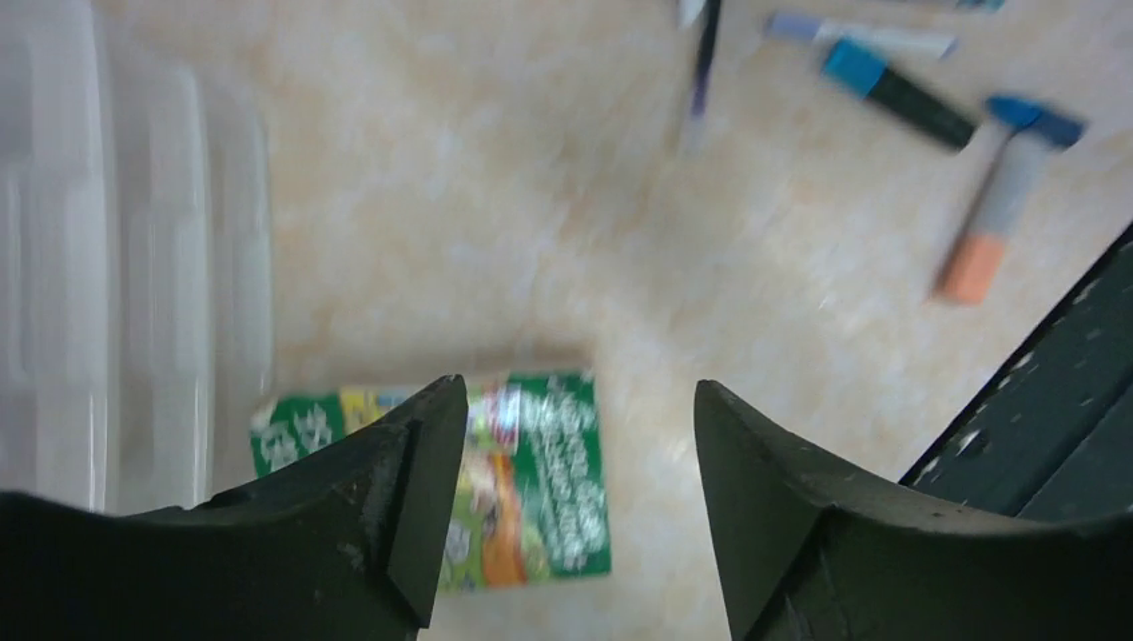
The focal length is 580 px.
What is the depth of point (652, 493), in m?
0.369
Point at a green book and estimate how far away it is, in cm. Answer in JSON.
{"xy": [529, 526], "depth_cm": 34.0}
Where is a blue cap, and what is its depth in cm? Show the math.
Location: (855, 66)
Opposite edges: (831, 52), (876, 80)
Size in pixels = sqrt((876 - 831)^2 + (80 - 52)^2) = 53 px
True size: about 3.4 cm
Depth = focal length * true size / size in pixels = 580 * 3.4 / 53 = 37.2 cm
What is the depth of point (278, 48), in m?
0.370
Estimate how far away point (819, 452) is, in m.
0.098
